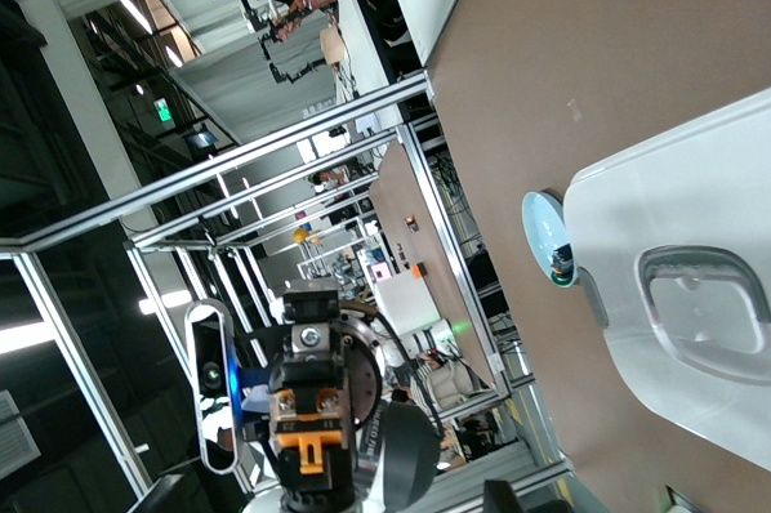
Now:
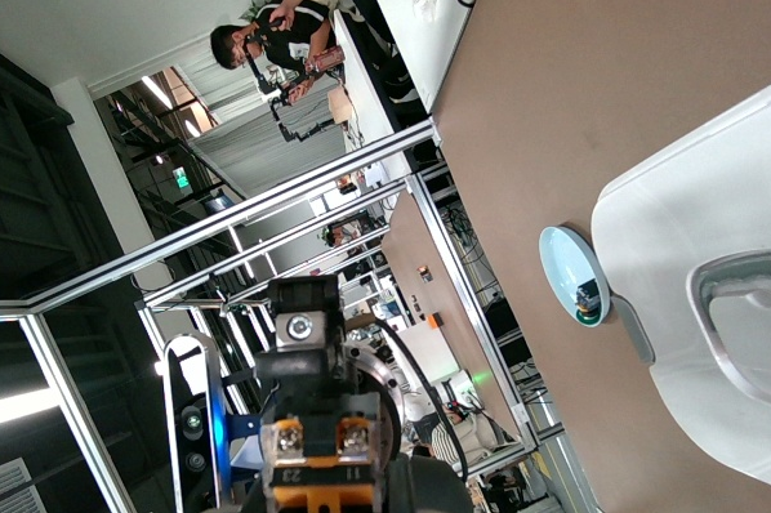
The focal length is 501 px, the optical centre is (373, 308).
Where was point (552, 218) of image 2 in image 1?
[535, 183]
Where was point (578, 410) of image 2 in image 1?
[547, 363]
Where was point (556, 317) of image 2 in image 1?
[533, 276]
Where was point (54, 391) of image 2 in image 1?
[49, 326]
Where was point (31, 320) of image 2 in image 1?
[25, 258]
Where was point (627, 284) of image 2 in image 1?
[589, 258]
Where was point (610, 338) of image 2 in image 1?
[578, 299]
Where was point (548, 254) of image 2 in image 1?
[529, 217]
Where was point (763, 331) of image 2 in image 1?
[688, 309]
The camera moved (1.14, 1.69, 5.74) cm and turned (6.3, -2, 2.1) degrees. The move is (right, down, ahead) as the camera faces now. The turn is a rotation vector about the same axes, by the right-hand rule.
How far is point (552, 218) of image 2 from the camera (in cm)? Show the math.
Same point in image 1: (535, 183)
Lens distortion: small
Corrected for the turn = (535, 183) rotated by (-6.3, 2, -2.1) degrees = (547, 233)
Disparity in y = 233 − 218 = 15 px
Pixels from centre = 233 − 308 = -75 px
Depth = (focal length × move down − pixels from centre × move ahead) / disparity = (501 × 1.69 − (-75) × 5.74) / 15 = (846.69 − (-430.5)) / 15 = 1277.19 / 15 = 85.1 cm
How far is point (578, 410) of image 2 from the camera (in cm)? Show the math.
Same point in image 1: (547, 363)
Lens distortion: small
Corrected for the turn = (547, 363) rotated by (-6.3, 2, -2.1) degrees = (573, 414)
Disparity in x = 573 − 578 = -5 px, too small to triangulate
Estimated depth ≈ 116.8 cm
